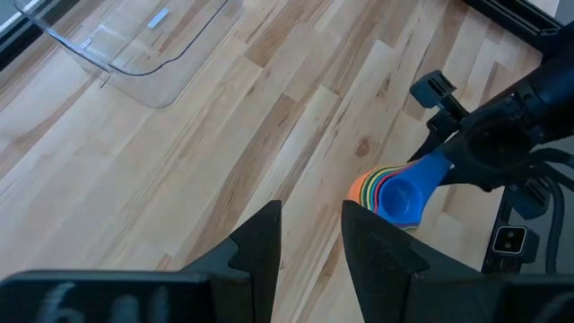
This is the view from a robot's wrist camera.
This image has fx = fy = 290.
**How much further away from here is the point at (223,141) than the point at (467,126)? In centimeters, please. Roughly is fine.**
14 cm

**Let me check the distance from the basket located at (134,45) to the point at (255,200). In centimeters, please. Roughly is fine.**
29 cm

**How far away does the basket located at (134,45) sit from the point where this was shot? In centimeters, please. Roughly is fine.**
42 cm

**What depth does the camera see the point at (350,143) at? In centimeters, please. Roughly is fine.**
45 cm

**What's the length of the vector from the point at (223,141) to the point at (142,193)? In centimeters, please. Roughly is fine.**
13 cm

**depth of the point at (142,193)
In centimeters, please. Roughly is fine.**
37 cm

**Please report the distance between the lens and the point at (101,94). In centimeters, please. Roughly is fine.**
39 cm

